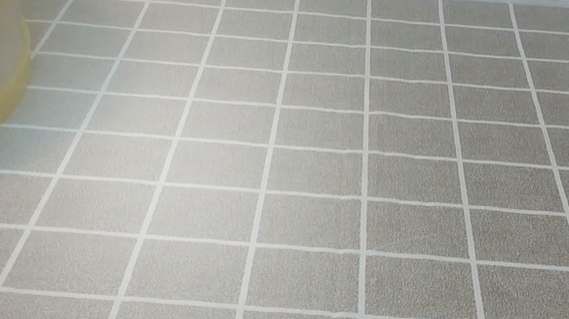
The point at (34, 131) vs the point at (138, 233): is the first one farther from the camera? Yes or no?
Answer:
Yes.
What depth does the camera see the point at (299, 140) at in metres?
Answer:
0.45 metres.
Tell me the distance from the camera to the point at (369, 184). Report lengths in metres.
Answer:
0.42 metres.
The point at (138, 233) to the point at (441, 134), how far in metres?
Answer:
0.17 metres.
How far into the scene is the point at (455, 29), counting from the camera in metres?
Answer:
0.57 metres.
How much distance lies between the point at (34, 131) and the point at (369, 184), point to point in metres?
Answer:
0.17 metres.
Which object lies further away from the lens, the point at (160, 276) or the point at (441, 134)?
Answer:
The point at (441, 134).
